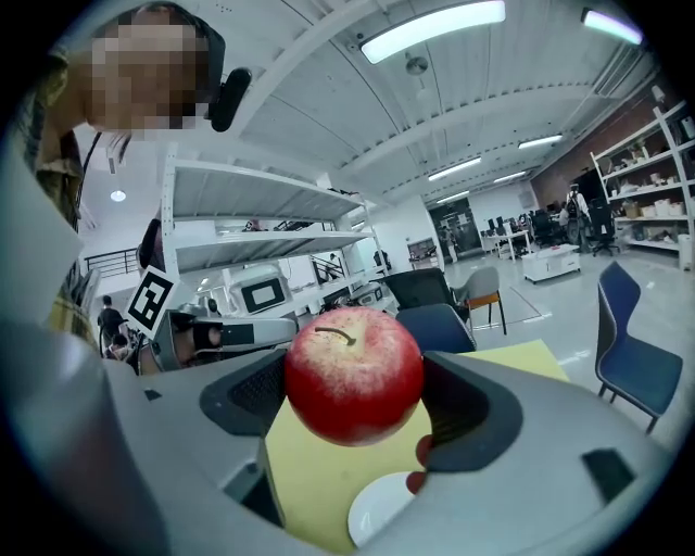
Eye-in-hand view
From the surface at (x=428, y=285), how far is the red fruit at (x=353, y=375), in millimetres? 1139mm
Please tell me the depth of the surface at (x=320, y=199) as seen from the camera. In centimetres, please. 152.1cm
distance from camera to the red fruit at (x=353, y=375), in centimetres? 6.1cm
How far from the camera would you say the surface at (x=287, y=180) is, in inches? 41.7in
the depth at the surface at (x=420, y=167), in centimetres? 332.5cm
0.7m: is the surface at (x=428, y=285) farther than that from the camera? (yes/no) yes
